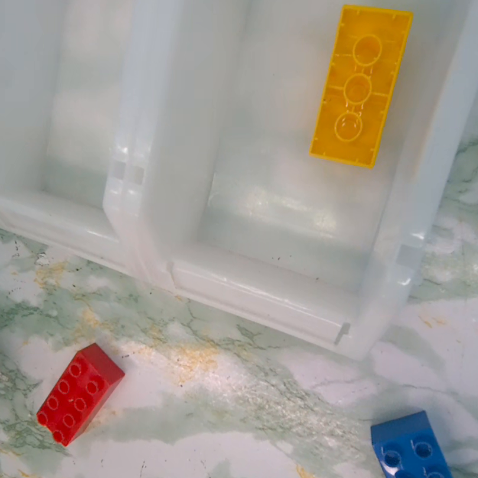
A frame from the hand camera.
**Question:** what sideways direction should the blue block at (409, 453) move in to be centred in the image horizontally?
**Answer:** Left.

**Question:** Seen from the camera, does the red lego at (85, 384) have to move closer or farther to get over to the yellow lego at (373, 30)?
**Answer:** Closer.

**Question:** In camera terms, the target is the blue block at (409, 453): what left/right, up/down and forward/back move should the red lego at (85, 384) make to get there? Roughly is fine.
**Answer:** Right 19 cm, then down 2 cm, then back 5 cm.

